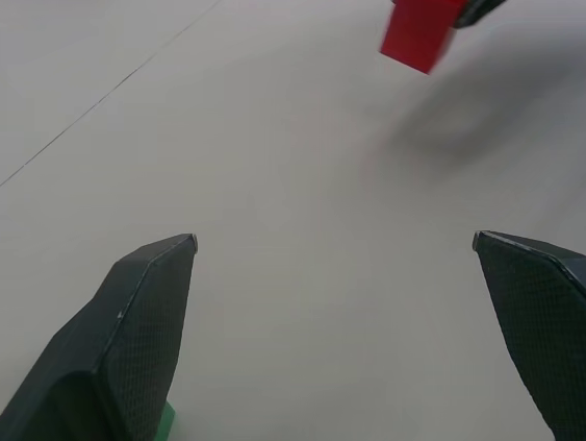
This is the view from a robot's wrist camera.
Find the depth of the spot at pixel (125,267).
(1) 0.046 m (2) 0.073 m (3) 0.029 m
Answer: (2)
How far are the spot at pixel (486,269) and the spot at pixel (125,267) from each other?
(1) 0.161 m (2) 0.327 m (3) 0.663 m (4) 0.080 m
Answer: (4)
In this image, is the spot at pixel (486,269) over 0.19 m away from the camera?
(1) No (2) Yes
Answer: (1)
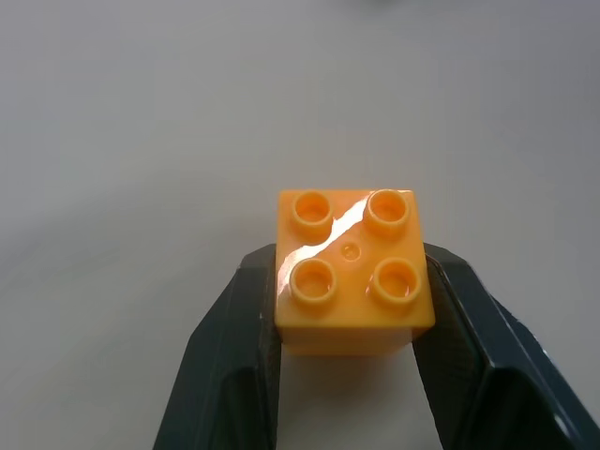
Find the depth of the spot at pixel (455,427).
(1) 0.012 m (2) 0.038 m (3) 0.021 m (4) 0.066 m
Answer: (4)
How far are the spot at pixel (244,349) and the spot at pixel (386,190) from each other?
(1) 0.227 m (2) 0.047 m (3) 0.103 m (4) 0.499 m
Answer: (2)
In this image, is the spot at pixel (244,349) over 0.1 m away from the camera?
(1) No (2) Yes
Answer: (1)
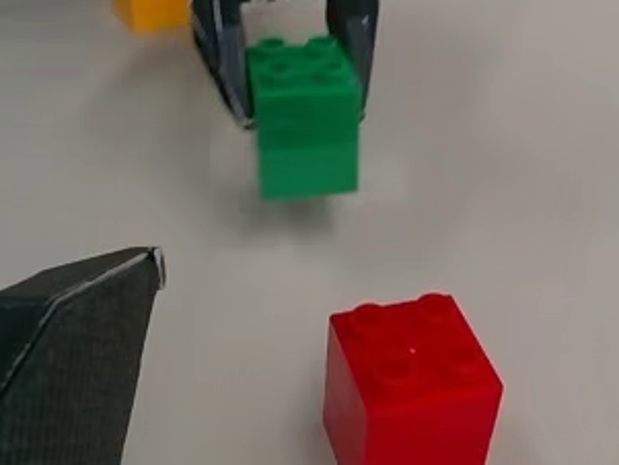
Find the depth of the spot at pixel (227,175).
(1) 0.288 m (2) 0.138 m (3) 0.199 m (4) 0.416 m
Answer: (1)
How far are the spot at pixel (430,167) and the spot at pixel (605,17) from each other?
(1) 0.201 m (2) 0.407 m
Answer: (1)
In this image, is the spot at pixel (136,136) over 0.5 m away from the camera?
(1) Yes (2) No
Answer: (2)
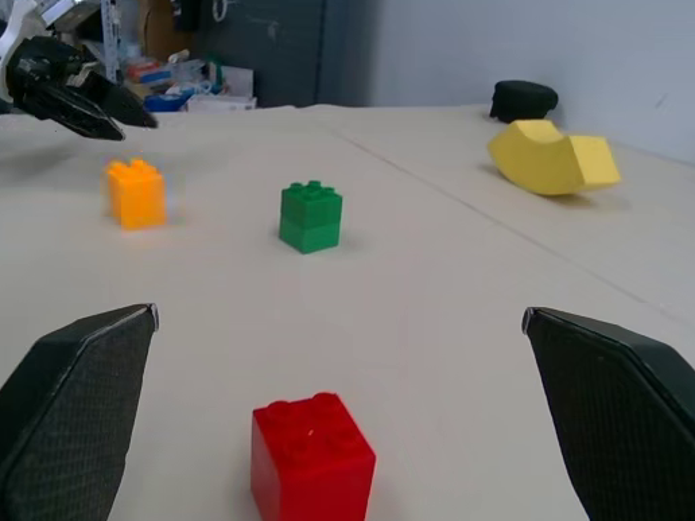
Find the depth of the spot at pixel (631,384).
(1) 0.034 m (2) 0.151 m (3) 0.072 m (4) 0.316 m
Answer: (3)
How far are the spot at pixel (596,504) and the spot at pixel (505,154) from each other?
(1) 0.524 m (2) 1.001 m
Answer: (1)
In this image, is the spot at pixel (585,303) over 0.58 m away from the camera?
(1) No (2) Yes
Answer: (1)
